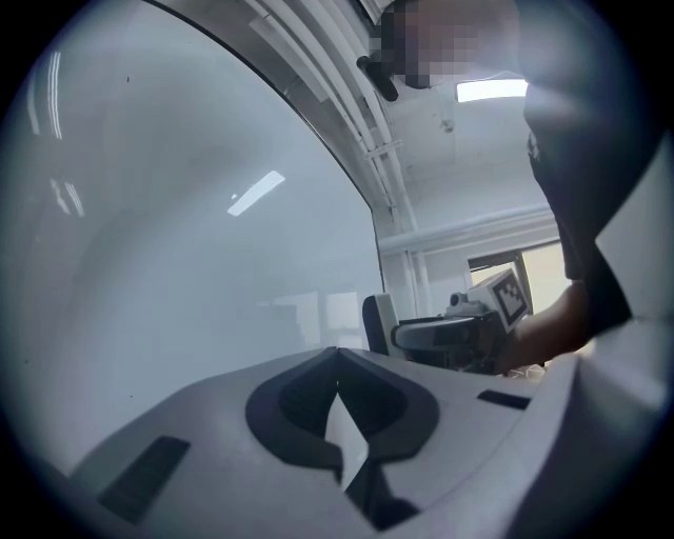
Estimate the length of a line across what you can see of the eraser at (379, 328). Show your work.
True size ≈ 3.4 cm
Edge pixels: (366, 331), (396, 325)
Apparent size = √((396 − 366)² + (331 − 325)²) = 31 px
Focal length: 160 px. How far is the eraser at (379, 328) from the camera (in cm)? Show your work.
Depth = focal length × true size ÷ apparent size = 160 × 3.4 ÷ 31 = 17.5 cm
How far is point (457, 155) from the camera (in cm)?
178.0
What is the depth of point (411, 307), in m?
1.90
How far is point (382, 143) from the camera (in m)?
1.33
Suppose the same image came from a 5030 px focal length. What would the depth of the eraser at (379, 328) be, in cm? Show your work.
Depth = focal length × true size ÷ apparent size = 5030 × 3.4 ÷ 31 = 551.7 cm
